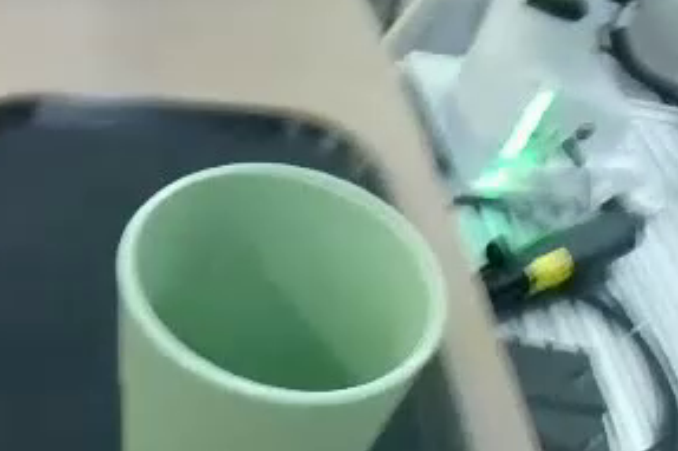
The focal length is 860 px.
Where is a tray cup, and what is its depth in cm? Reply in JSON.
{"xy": [270, 393], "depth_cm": 19.4}
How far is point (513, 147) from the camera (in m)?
0.72
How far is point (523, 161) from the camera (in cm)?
71.8
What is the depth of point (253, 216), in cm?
25.7
